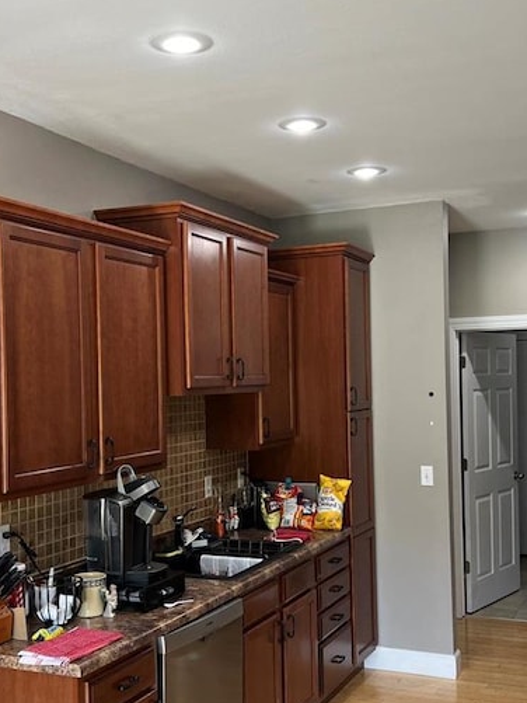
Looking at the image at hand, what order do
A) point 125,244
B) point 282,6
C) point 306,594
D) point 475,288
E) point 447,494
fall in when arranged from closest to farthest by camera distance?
point 282,6
point 125,244
point 306,594
point 447,494
point 475,288

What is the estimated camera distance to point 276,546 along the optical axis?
4.16 m

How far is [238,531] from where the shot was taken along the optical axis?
4614 millimetres

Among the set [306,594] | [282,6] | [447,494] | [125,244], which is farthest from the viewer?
[447,494]

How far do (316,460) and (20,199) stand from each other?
2.27 m

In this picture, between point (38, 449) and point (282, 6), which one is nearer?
point (282, 6)

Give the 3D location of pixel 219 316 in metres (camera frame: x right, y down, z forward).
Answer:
(-0.20, -0.15, 3.92)

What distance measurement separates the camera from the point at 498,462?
6606mm

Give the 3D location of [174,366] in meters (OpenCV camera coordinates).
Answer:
(-0.37, 0.07, 3.65)

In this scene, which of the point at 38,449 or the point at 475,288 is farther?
the point at 475,288

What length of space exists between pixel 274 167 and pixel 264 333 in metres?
0.80

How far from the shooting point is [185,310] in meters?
3.64

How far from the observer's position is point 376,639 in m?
5.08

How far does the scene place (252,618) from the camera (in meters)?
3.61

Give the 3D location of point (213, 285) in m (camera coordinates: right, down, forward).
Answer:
(-0.22, -0.29, 3.87)

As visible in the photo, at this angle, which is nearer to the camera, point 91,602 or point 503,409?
point 91,602

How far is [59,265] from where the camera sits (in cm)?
293

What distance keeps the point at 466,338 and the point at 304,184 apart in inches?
87.9

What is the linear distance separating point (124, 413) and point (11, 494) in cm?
68

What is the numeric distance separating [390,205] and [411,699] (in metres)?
2.72

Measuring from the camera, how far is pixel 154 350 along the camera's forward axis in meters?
3.50

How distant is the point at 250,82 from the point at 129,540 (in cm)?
170

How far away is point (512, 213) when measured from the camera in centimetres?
545
